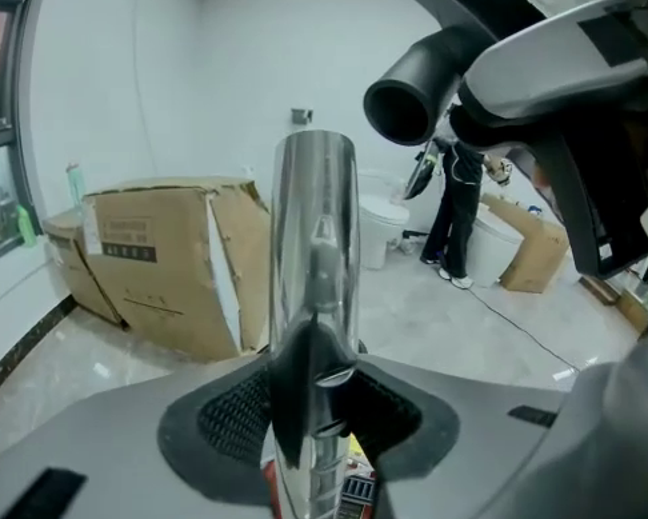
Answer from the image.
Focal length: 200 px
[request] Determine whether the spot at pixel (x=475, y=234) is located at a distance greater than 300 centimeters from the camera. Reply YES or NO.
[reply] NO
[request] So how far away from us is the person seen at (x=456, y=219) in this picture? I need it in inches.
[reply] Depth: 51.9 inches.
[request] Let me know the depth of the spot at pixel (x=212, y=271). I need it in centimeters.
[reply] Roughly 45.0 centimeters.
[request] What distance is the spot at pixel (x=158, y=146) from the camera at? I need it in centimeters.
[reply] Around 110.7 centimeters.
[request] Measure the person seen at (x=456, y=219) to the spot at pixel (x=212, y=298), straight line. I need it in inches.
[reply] Roughly 61.3 inches.
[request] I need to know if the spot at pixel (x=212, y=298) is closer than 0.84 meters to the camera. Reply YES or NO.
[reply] YES
